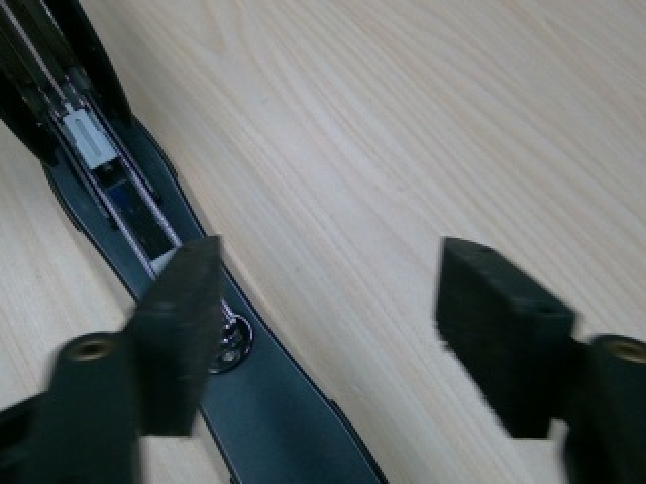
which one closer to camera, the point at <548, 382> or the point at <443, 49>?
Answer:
point at <548, 382>
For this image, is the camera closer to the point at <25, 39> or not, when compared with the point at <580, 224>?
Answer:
Yep.
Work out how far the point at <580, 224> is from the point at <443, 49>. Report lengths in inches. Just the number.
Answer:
5.0
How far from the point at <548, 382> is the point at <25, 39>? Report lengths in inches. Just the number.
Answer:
7.8
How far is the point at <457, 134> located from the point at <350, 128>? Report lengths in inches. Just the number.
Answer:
2.4
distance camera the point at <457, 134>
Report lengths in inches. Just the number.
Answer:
9.8
